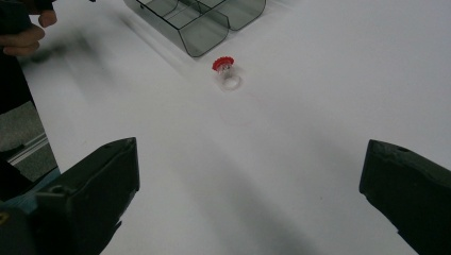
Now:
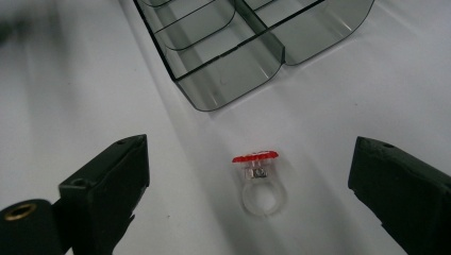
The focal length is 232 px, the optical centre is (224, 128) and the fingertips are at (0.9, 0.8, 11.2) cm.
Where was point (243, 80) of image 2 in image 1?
[209, 36]
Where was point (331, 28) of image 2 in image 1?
[247, 10]
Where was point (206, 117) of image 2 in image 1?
[193, 61]
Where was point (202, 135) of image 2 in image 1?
[193, 69]
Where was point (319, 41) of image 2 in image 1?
[244, 17]
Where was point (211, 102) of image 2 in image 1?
[195, 51]
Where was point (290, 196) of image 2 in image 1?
[244, 80]
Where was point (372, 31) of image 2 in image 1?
[272, 11]
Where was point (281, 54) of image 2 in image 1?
[227, 22]
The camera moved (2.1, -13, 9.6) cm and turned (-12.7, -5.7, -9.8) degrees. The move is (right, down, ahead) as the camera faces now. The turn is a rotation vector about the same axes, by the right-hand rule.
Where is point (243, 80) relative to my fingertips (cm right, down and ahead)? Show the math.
Match in image 1: (209, 36)
Lens distortion: small
Without the rotation = (209, 36) rotated by (12.7, 5.7, 9.8) degrees = (254, -30)
Disparity in y = -30 − 80 = -110 px
Pixels from centre = -30 − 128 = -158 px
Depth = (focal length × move down − pixels from centre × move ahead) / disparity = (232 × (-13) − (-158) × 9.6) / (-110) = (-3016 − (-1516.8)) / (-110) = -1499.2 / (-110) = 13.6 cm
Right of the camera = (x − centre x) × depth / focal length = (243 − 224) × 13.6 / 232 = 1.1 cm
Down from the camera = (y − centre y) × depth / focal length = (80 − 128) × 13.6 / 232 = -2.8 cm
From the fingertips = (right, down, depth) − fingertips = (1.1, -2.8, 13.6) − (0.9, 0.8, 11.2) = (0.2, -3.6, 2.4) cm
Between the fingers? no
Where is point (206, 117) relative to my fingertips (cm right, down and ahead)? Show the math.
Match in image 1: (193, 61)
Lens distortion: small
Without the rotation = (193, 61) rotated by (12.7, 5.7, 9.8) degrees = (232, -2)
Disparity in y = -2 − 117 = -119 px
Pixels from centre = -2 − 128 = -130 px
Depth = (focal length × move down − pixels from centre × move ahead) / disparity = (232 × (-13) − (-130) × 9.6) / (-119) = (-3016 − (-1248)) / (-119) = -1768 / (-119) = 14.9 cm
Right of the camera = (x − centre x) × depth / focal length = (206 − 224) × 14.9 / 232 = -1.2 cm
Down from the camera = (y − centre y) × depth / focal length = (117 − 128) × 14.9 / 232 = -0.7 cm
From the fingertips = (right, down, depth) − fingertips = (-1.2, -0.7, 14.9) − (0.9, 0.8, 11.2) = (-2.1, -1.5, 3.7) cm
Between the fingers? no
